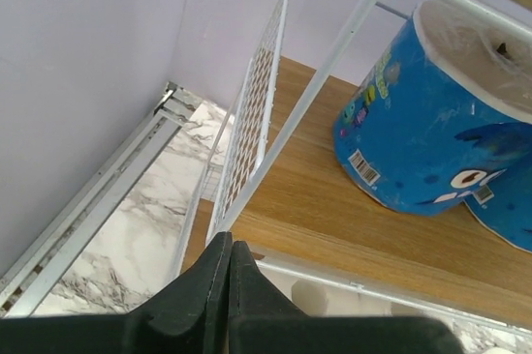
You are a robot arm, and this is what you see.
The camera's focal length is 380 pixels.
the barcode @ (359,164) lateral position vs fingertips	Right: 0.084m.
the wooden board @ (306,213) L/R	Right.
gripper advance to level with the blue-printed paper towel roll @ (454,103)	0.088m.
fingertips to the wooden board @ (306,213) along approach axis	0.071m.
the barcode @ (359,164) distance along gripper axis	0.106m.
